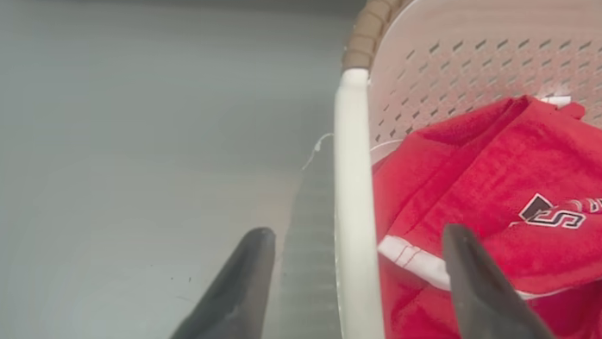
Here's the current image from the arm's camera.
### How far away from the viewer does pixel x=245, y=275 sit?
Options: 9cm | 7cm
9cm

### What is the depth value of pixel x=121, y=21?
Options: 26cm | 39cm
39cm

### Would you say pixel x=235, y=310 sits under 3cm away from the camera?
Options: No | Yes
No

### how far is it pixel x=121, y=21 to pixel x=245, y=275
Options: 20cm | 35cm
35cm

